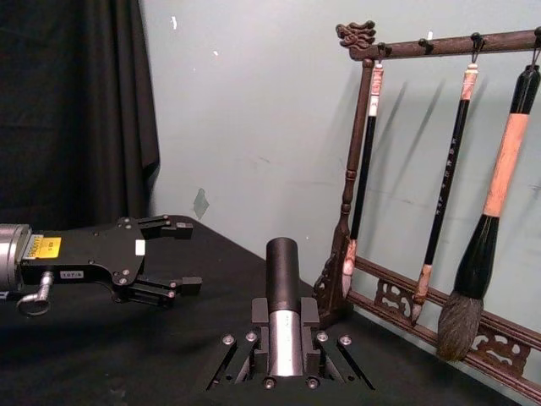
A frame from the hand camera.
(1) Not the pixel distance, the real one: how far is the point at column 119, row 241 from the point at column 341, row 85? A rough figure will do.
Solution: The distance is about 341 mm.
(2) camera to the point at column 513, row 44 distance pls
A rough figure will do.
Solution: Close to 252 mm.
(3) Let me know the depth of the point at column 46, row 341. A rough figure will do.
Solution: I'd estimate 368 mm.
